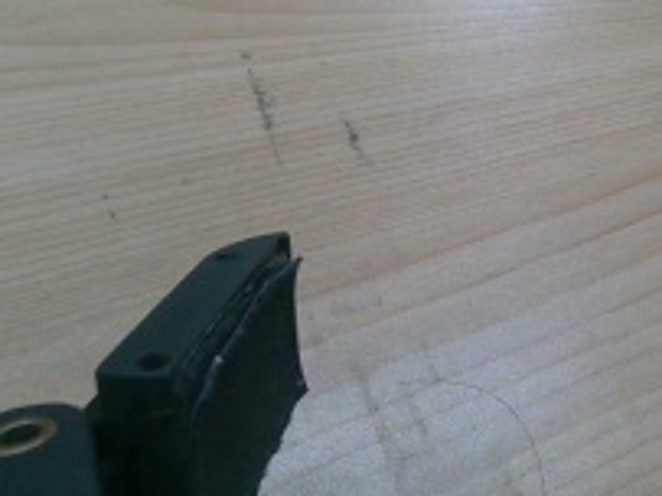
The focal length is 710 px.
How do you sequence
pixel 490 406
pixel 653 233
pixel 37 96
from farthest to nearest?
pixel 37 96
pixel 653 233
pixel 490 406

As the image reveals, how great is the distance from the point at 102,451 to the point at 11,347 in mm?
103

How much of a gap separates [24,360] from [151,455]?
0.103 metres

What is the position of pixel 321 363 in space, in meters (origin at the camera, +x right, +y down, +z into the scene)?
(-0.002, 0.026, 0.163)

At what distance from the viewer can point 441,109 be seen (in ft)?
0.662

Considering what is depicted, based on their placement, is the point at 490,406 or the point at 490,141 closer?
the point at 490,406

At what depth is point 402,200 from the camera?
18.6 cm

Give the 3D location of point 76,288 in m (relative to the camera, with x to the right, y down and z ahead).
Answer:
(-0.056, 0.009, 0.172)

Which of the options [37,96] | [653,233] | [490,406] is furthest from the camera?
[37,96]

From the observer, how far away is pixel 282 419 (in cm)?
9.6

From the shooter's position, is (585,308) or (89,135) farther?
(89,135)

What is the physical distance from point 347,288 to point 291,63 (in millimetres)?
75

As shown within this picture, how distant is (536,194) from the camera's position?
0.187 metres

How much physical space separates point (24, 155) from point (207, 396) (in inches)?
5.48

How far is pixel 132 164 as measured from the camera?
0.623 ft

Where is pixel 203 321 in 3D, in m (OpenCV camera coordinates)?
(-0.013, 0.008, 0.079)

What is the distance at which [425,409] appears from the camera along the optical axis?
0.515 ft

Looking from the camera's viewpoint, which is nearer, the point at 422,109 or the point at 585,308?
the point at 585,308

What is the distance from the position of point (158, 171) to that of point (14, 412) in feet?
0.400

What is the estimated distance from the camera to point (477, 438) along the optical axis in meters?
0.153

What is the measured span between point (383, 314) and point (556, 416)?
0.046 metres

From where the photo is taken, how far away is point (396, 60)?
21.1 cm

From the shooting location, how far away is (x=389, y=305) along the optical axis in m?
0.170
